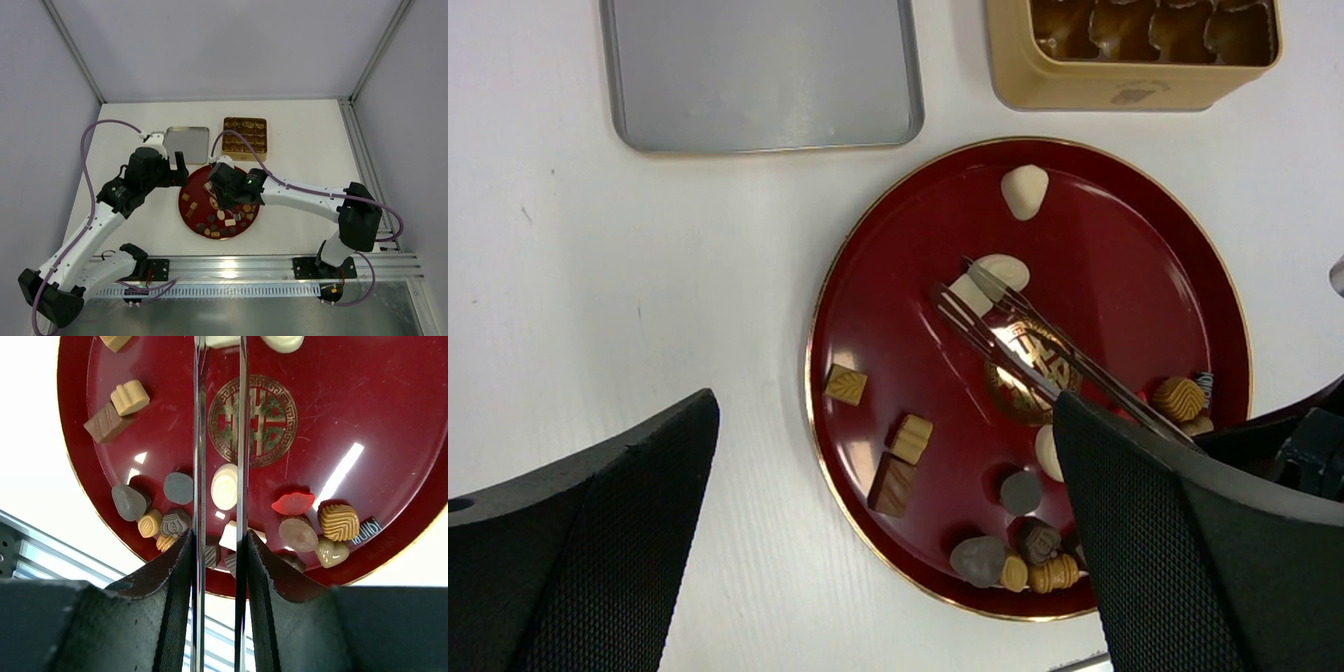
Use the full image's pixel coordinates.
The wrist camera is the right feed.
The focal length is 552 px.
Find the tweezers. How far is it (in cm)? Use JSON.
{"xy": [1071, 351], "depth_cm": 36.7}
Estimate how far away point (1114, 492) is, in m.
0.111
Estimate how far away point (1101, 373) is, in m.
0.370
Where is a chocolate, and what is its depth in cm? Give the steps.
Pixel: (903, 437)
Endpoints: (902, 457), (921, 419)
Size in the image = √((921 − 902)² + (457 − 419)²) = 42 px
True size ≈ 2.5 cm
Depth = focal length × true size / size in the image = 552 × 2.5 / 42 = 32.9 cm
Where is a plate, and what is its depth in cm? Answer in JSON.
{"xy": [1120, 238], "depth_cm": 38.2}
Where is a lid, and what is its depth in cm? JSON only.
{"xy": [763, 70], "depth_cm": 33.9}
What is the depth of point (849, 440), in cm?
33.5
